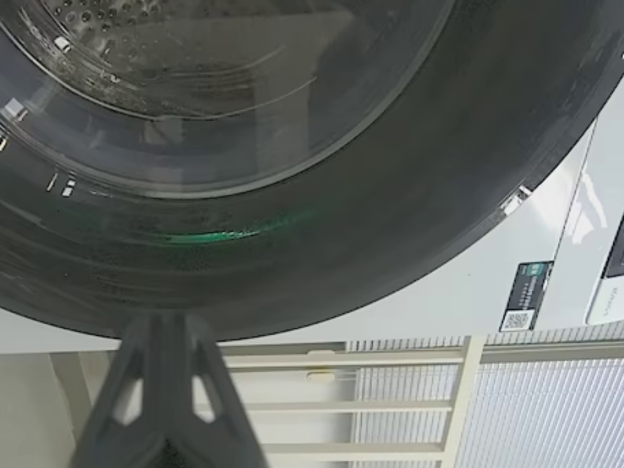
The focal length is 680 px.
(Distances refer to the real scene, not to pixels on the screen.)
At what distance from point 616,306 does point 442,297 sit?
140mm

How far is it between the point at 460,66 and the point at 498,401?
64.92 inches

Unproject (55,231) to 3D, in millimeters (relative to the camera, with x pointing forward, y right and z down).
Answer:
(396, -159, -1)

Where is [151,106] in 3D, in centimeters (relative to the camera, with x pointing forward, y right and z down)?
(41.3, -10.1, -8.1)

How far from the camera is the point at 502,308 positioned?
1.736ft

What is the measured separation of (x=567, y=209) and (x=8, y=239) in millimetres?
365

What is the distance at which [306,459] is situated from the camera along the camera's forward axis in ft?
5.60

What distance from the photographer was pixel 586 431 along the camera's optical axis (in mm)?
1985

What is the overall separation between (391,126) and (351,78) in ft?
0.12

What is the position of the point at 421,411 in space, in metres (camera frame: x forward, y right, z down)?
(1.673, 0.251, 0.420)

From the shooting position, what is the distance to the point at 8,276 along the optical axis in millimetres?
397

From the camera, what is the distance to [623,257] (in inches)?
20.75

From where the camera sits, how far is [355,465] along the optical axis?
1.76m

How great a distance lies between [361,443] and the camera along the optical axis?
1.70 m

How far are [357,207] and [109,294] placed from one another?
166mm

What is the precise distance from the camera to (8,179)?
0.38m

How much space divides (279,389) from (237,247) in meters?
1.23

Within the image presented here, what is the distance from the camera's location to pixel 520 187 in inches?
15.94
